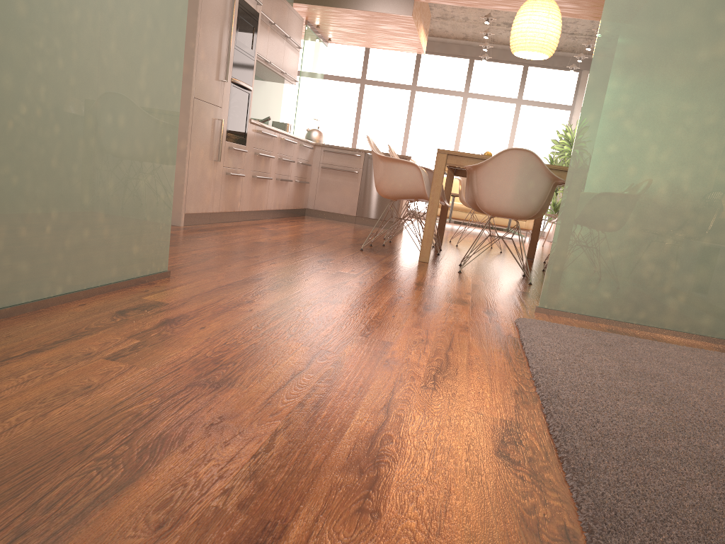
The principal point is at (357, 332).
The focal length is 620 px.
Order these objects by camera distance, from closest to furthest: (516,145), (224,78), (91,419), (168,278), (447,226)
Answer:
(91,419) → (168,278) → (224,78) → (447,226) → (516,145)

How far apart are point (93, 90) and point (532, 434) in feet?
5.28

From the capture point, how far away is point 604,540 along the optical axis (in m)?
0.96

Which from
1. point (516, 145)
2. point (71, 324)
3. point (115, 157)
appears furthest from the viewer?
point (516, 145)

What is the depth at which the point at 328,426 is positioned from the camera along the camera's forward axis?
1.29 m

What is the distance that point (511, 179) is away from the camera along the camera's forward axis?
4100mm

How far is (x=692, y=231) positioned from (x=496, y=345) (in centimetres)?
136

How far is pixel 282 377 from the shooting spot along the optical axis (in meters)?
1.55

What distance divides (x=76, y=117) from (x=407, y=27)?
25.0 feet

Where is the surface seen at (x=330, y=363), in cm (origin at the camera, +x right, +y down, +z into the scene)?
(-7, 9, 173)

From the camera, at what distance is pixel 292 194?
23.4 ft

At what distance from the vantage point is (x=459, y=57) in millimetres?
11945

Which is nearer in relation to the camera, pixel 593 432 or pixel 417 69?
pixel 593 432

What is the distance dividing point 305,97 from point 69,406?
911 cm

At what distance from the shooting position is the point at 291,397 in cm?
142

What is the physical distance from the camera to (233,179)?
17.5 ft

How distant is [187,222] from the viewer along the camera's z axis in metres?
4.68

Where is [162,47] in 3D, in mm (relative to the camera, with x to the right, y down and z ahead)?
(-698, -1020, 2234)

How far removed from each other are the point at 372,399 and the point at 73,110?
4.03 feet

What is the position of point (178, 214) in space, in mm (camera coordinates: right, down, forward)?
(-1303, -858, 4528)

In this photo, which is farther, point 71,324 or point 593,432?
point 71,324

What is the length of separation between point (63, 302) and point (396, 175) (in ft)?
10.3

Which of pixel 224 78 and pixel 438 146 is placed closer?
pixel 224 78
